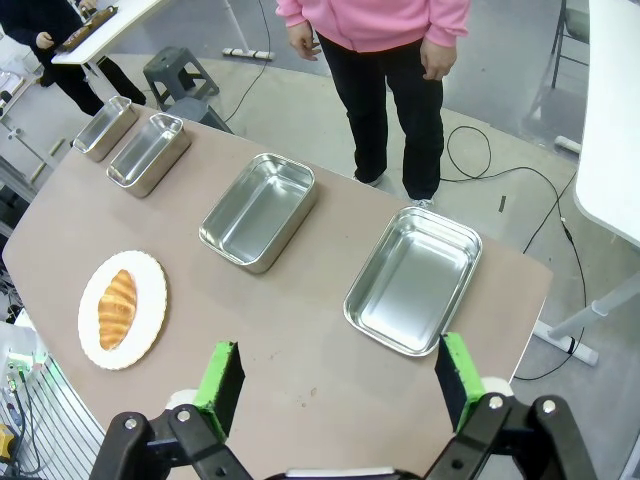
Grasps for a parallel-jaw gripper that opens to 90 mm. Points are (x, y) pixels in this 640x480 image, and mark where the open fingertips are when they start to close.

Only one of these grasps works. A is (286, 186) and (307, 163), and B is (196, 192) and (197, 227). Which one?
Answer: A

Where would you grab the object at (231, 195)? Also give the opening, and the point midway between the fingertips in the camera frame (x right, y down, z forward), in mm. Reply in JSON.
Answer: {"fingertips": [[218, 264], [230, 246]], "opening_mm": 35, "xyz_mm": [-153, 13, 560]}

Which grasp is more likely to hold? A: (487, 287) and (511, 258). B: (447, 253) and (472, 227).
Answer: B

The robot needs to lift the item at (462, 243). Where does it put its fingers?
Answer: [[364, 246], [399, 264]]

